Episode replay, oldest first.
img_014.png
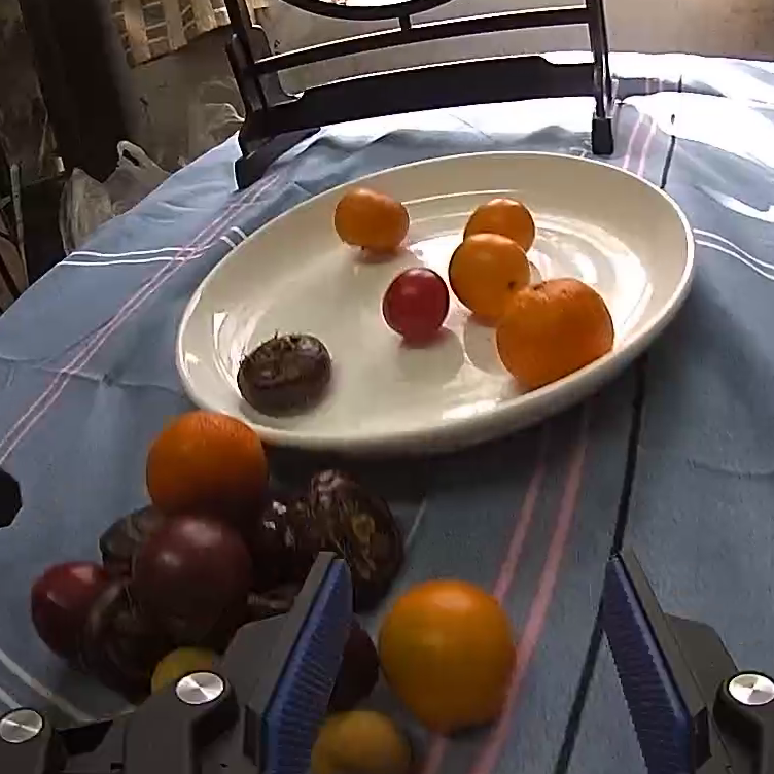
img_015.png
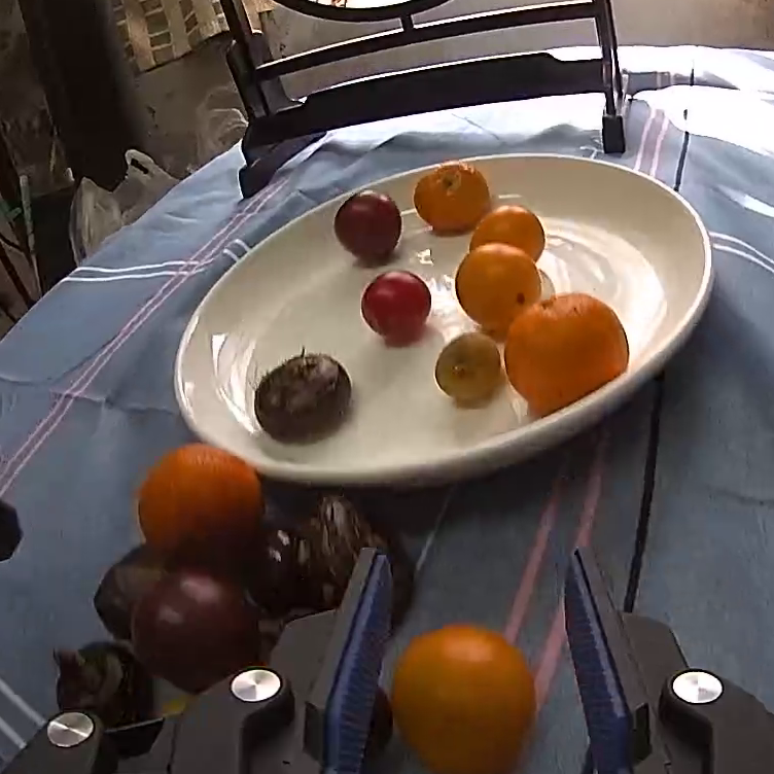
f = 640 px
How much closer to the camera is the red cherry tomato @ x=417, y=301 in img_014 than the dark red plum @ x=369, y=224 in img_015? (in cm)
5.8 centimetres
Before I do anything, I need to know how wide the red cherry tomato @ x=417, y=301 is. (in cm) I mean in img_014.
approximately 3.4 centimetres
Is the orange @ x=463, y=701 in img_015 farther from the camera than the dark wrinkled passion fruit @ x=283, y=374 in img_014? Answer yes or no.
no
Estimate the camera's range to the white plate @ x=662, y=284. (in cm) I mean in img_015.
approximately 27.3 centimetres
